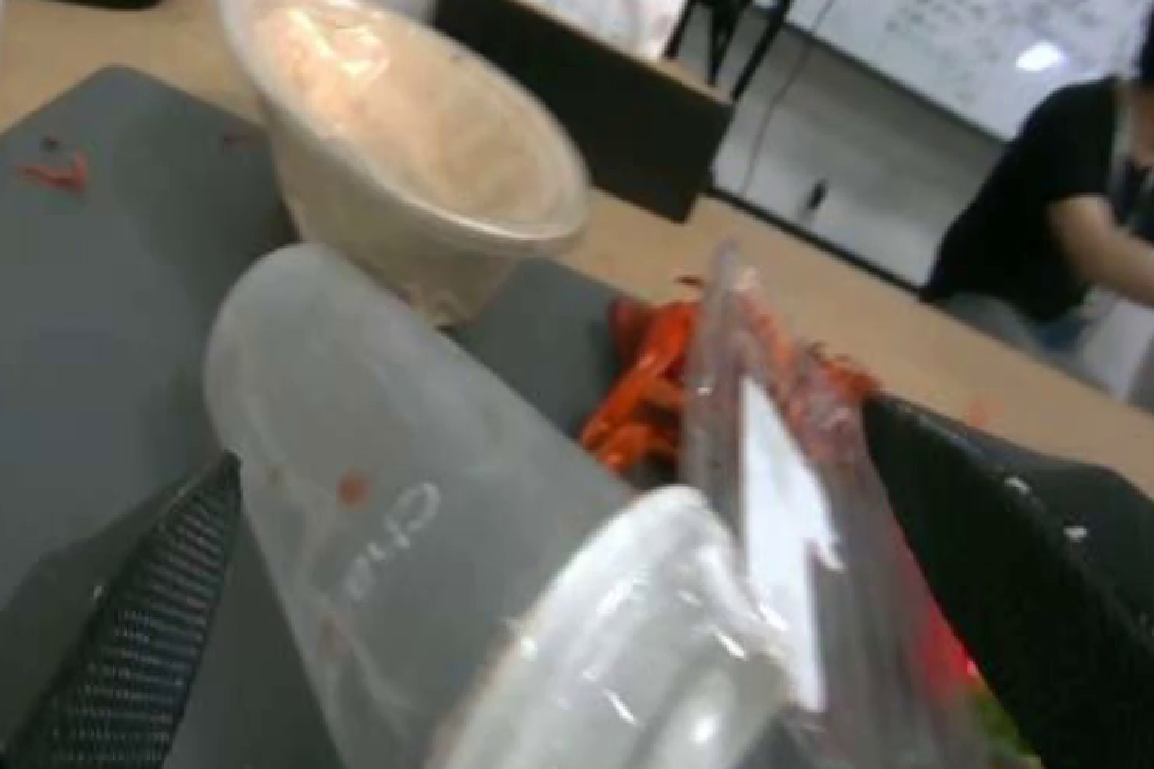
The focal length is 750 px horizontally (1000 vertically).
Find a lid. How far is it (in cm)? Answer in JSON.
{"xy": [435, 130], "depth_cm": 40.4}
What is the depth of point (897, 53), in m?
2.412
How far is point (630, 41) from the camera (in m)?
0.591
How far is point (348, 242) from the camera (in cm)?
31.4
